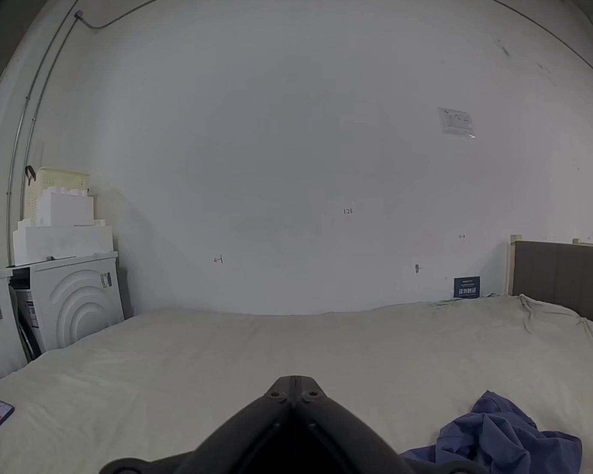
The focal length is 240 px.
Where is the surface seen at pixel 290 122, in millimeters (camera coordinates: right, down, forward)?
(-31, -583, 1162)

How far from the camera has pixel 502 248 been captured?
1.06 metres

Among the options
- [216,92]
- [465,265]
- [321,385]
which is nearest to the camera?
[321,385]

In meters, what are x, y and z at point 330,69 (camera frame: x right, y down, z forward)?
(0.181, -0.930, 1.149)

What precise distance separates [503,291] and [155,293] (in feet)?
6.64

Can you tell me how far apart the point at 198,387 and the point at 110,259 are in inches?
39.60

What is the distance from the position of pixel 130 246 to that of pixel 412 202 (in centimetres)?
156.2

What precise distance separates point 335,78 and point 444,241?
40.36 inches

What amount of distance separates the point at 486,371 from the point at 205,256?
1.24 metres

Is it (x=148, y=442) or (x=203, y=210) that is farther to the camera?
(x=203, y=210)

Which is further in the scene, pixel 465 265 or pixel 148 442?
pixel 465 265

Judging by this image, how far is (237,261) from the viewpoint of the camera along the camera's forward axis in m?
1.18

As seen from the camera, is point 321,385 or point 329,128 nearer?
point 321,385

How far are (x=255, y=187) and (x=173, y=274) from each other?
63.8cm

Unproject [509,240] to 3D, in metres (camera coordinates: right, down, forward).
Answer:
(1.217, -0.030, 1.054)

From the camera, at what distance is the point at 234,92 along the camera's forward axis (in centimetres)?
118.7

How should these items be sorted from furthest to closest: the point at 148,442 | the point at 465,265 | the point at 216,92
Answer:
the point at 216,92 > the point at 465,265 > the point at 148,442

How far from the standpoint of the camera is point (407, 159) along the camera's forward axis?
1.12 m

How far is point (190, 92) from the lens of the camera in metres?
1.21

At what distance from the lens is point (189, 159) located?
3.942 feet

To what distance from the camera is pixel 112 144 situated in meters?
1.25

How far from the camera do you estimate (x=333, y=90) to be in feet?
3.76

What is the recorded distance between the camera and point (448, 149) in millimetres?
1100
